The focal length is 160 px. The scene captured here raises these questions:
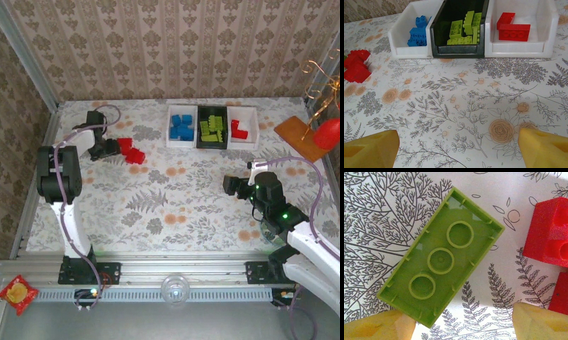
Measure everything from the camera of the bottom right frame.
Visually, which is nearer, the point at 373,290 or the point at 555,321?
the point at 555,321

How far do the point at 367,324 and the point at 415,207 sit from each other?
2.42 inches

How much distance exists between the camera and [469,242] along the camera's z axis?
7.7cm

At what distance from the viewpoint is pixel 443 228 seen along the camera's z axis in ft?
0.27

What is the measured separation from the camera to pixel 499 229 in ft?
0.26

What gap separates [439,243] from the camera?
8.2 cm

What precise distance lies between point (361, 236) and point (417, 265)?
0.115 ft

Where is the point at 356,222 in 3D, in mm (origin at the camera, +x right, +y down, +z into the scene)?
(-53, -18, 84)

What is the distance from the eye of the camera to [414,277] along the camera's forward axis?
7.7cm

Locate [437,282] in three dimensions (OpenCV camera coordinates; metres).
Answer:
(-0.010, 0.014, 0.084)

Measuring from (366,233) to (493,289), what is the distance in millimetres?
79

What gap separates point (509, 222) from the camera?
0.09 meters

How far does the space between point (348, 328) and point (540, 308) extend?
0.09 m

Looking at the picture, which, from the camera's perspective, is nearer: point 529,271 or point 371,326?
point 371,326

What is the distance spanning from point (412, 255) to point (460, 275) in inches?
1.06

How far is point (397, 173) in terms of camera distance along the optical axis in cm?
8.2

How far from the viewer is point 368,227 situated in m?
0.09

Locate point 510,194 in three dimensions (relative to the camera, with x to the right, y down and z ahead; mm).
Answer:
(31, -35, 88)

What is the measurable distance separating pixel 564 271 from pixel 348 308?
131mm

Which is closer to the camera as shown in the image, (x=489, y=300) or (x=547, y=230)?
(x=547, y=230)

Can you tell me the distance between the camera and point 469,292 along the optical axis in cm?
9.5
